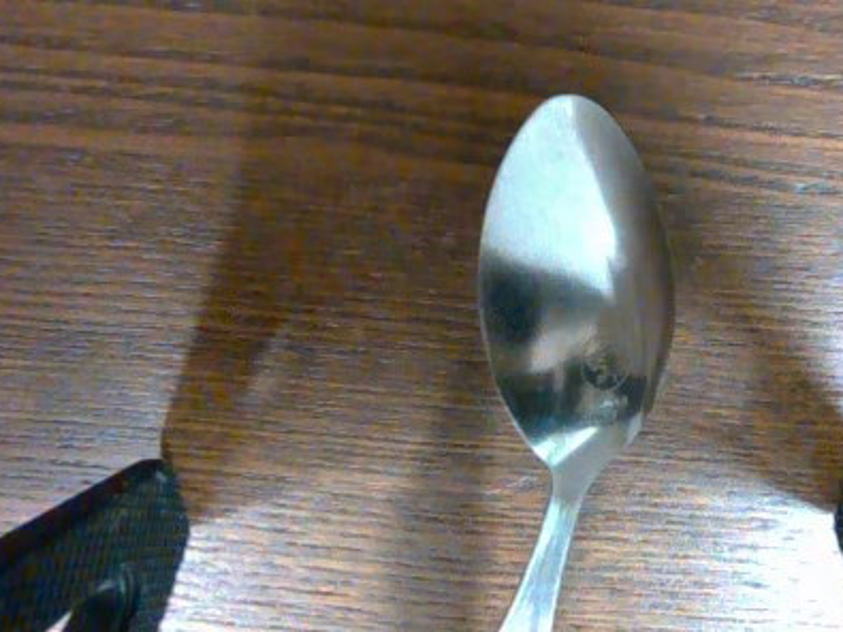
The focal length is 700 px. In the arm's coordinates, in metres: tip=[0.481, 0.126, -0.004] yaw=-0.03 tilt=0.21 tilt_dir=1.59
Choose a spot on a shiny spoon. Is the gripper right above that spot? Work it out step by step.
Shiny spoon: at (579, 297)
Going straight down, the gripper lands at: (510, 483)
Error right in the image ~ 0.008 m
Error up in the image ~ 0.029 m
Image right, in the arm's axes = (cos(yaw), sin(yaw)) = (cos(-0.03), sin(-0.03)) = (1.000, -0.030)
Image up, in the arm's axes = (-sin(yaw), cos(yaw)) = (0.030, 1.000)
Move = error right * image right + error up * image up = 0.008 * (1.000, -0.030) + 0.029 * (0.030, 1.000) = (0.009, 0.029) m
Goal = tip + move = (0.481, 0.126) + (0.009, 0.029) = (0.490, 0.155) m
Length of the move = sqrt(0.009**2 + 0.029**2) = 0.030 m
Lined up (within 0.02 m)? 0.030 >= 0.02, so no
